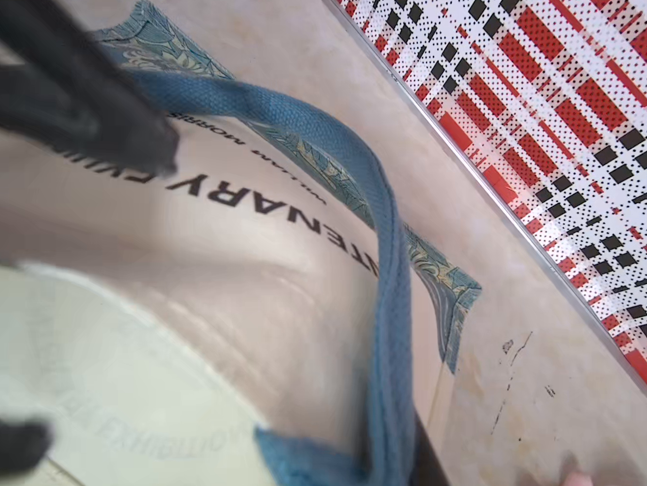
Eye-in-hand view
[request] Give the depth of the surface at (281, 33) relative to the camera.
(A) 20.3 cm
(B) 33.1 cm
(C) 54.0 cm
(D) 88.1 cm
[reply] (C)
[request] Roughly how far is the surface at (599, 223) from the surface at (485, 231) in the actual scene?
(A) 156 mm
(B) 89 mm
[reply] (A)
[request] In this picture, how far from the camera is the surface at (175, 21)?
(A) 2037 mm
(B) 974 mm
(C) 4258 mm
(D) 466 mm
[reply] (D)
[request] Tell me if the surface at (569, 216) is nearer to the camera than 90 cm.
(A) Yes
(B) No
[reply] (A)
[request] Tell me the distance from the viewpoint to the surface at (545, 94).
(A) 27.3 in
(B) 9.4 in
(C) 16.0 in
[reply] (C)
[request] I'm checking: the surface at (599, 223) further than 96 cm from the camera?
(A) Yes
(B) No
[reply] (B)
